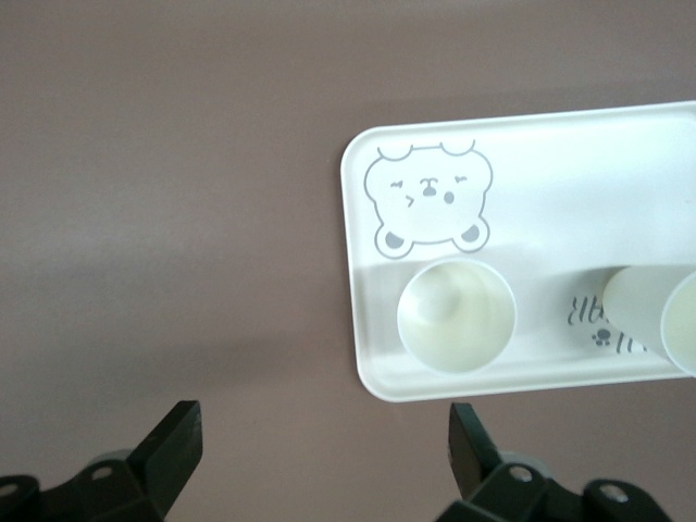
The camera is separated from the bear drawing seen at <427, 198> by thirty-four centimetres.
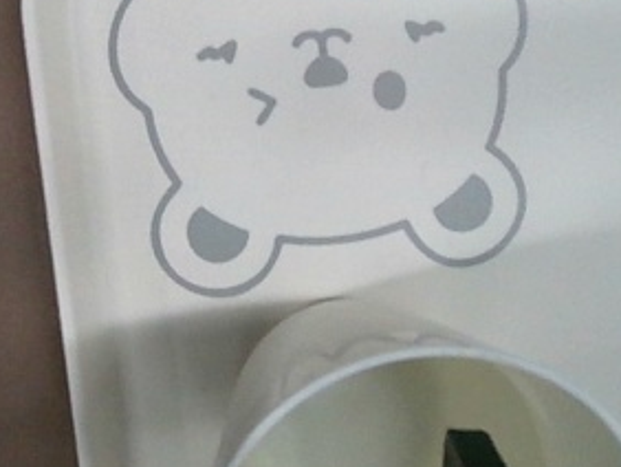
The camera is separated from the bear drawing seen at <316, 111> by twenty-one centimetres.
